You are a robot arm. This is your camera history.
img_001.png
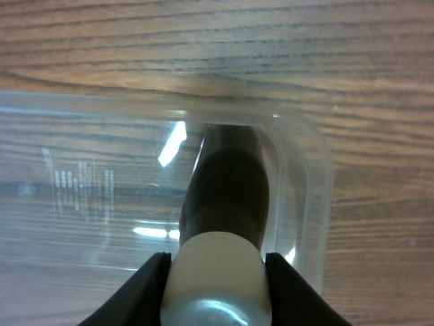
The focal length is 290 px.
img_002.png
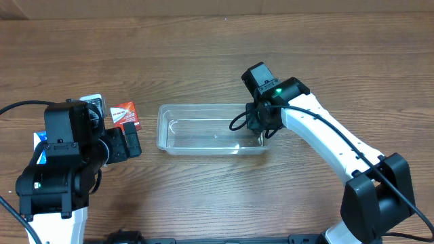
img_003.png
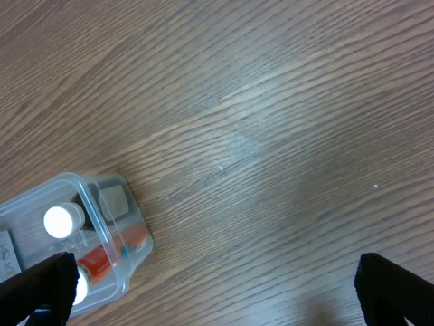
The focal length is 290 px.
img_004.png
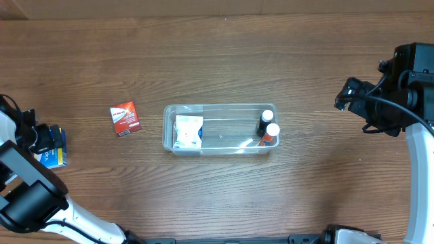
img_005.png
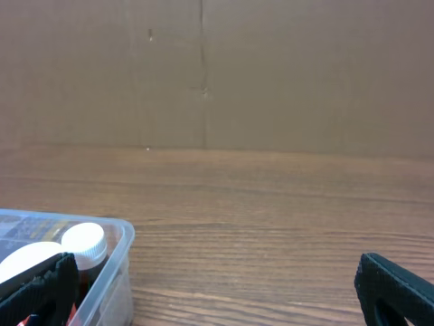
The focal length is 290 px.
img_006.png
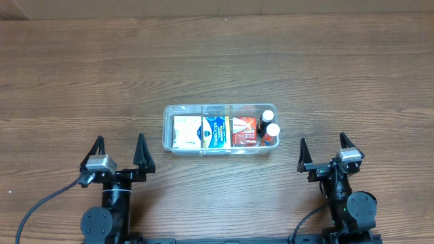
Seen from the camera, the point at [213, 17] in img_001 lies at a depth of 17cm.
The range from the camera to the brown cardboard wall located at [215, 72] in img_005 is 58cm.
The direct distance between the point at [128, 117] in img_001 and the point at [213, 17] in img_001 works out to 8cm.
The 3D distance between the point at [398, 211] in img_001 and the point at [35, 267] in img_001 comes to 26cm.
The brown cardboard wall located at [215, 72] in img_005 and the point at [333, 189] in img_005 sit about 31cm from each other.
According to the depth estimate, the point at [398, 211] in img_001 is 19cm from the camera.
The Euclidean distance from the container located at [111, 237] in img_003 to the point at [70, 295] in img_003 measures 20cm.
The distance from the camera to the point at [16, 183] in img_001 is 19cm.
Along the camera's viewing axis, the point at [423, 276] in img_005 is 32cm out.
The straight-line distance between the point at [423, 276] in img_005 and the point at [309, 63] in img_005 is 39cm.
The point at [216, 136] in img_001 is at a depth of 17cm.
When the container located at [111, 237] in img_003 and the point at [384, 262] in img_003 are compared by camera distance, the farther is the container located at [111, 237] in img_003.
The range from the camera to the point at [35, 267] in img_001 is 21cm.
